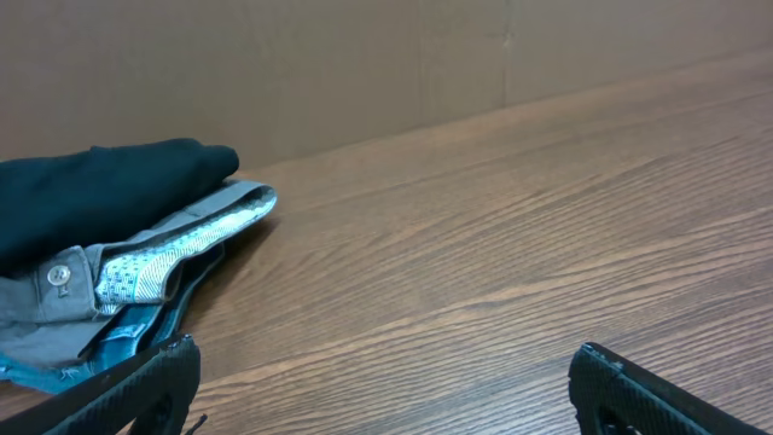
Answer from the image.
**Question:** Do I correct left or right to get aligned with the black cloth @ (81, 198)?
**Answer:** Left.

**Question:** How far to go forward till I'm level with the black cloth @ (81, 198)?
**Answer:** 0.206 m.

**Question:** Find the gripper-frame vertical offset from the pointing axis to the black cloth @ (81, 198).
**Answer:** Down by 0.047 m.

